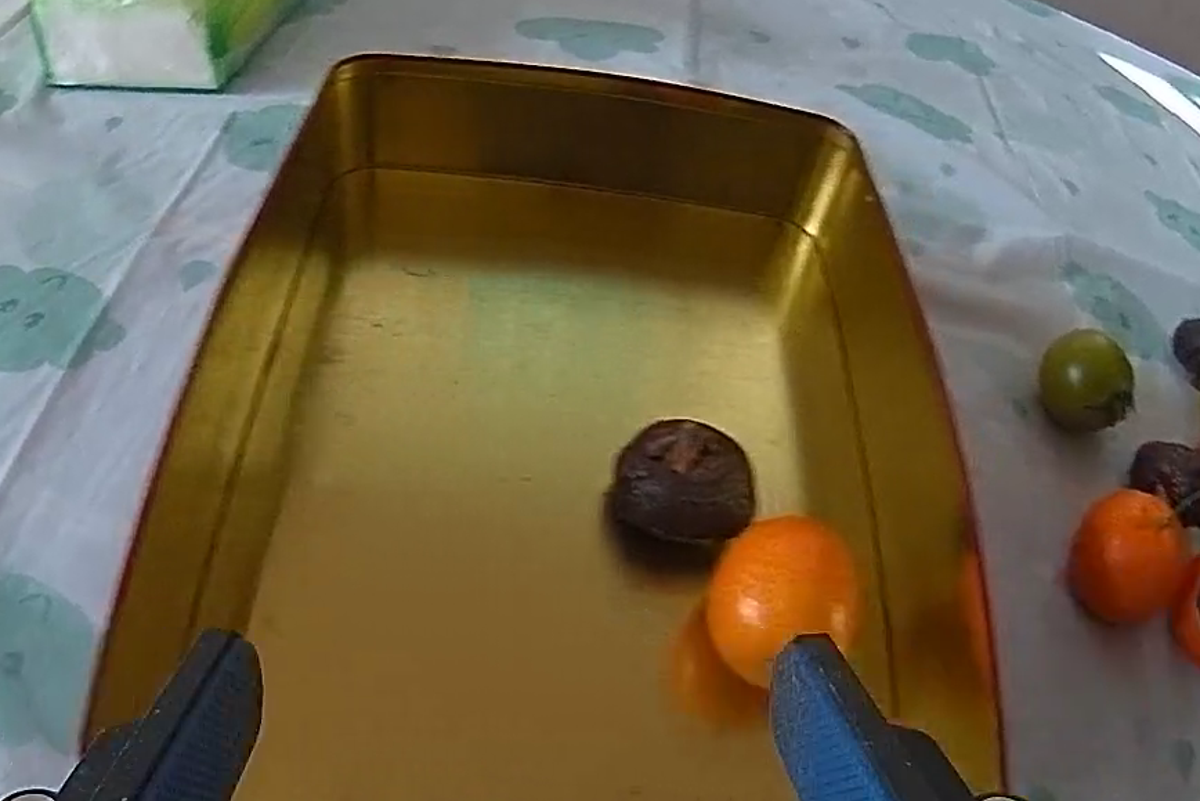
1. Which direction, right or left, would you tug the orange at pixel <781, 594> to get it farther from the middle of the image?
right
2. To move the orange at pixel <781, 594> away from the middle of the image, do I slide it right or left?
right
